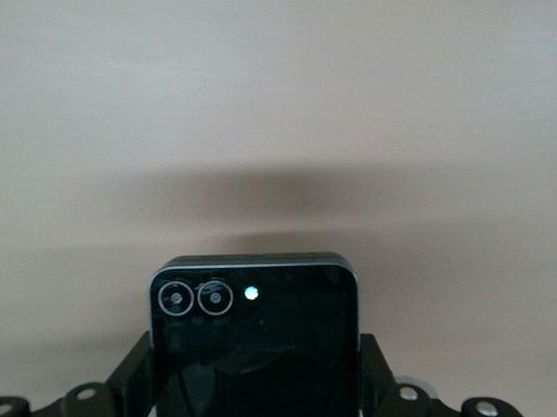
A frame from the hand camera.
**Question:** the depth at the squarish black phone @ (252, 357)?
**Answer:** 0.137 m

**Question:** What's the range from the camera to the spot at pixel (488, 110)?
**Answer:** 0.230 m

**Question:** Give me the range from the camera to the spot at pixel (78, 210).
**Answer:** 0.217 m

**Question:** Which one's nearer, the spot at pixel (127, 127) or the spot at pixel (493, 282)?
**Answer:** the spot at pixel (127, 127)

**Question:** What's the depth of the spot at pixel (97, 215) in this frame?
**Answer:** 0.219 m

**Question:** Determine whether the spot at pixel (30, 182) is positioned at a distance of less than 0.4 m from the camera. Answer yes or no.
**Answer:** yes

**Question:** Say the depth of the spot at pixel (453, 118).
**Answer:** 0.228 m

